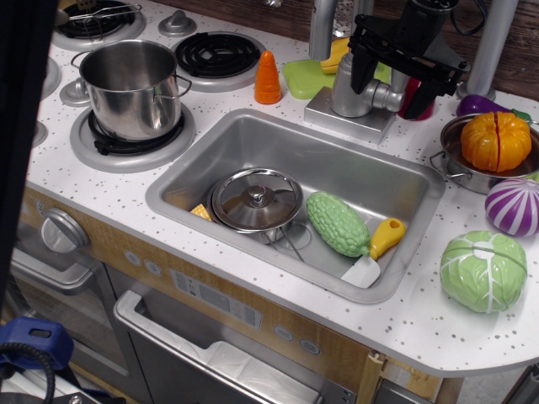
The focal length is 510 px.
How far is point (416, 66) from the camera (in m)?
0.431
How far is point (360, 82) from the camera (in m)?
0.460
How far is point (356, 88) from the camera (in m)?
0.467
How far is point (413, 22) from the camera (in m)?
0.394
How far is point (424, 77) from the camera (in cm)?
43.1
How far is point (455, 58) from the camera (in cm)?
41.4
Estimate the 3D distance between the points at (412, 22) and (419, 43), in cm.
1.8
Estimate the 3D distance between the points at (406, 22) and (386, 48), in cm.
4.3
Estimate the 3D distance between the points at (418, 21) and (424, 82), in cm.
5.2
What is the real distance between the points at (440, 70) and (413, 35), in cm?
4.0
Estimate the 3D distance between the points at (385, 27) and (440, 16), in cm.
5.5
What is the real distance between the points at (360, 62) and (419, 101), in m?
0.061
